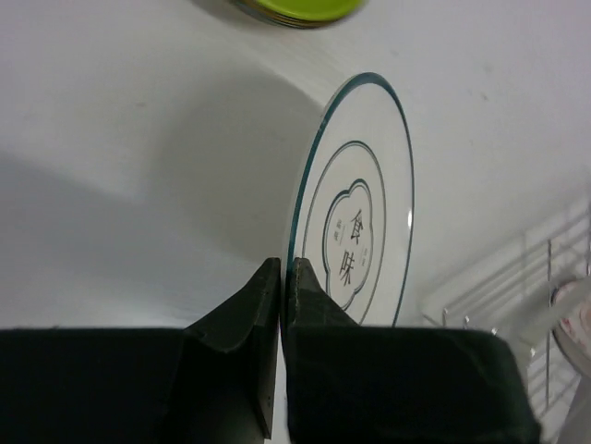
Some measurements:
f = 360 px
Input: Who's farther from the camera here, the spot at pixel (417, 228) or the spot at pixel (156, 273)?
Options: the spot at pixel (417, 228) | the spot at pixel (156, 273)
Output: the spot at pixel (417, 228)
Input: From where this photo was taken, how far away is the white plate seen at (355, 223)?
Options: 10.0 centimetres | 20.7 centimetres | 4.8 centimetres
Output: 20.7 centimetres
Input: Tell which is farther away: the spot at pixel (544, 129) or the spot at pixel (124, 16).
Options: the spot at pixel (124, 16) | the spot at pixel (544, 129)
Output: the spot at pixel (544, 129)
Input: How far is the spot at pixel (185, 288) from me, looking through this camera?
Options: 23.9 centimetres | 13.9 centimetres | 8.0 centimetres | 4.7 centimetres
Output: 23.9 centimetres
